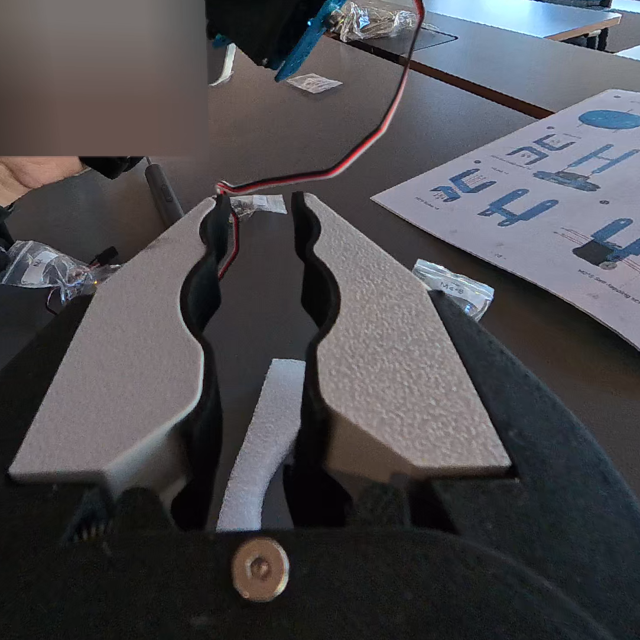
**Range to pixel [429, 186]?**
Around 35.1cm.

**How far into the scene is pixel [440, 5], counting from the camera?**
About 211.5cm from the camera.

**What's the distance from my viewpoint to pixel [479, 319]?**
26.1cm or so.

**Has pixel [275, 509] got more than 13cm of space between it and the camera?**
Yes.

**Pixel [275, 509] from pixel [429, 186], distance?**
Somewhere around 25.1cm.

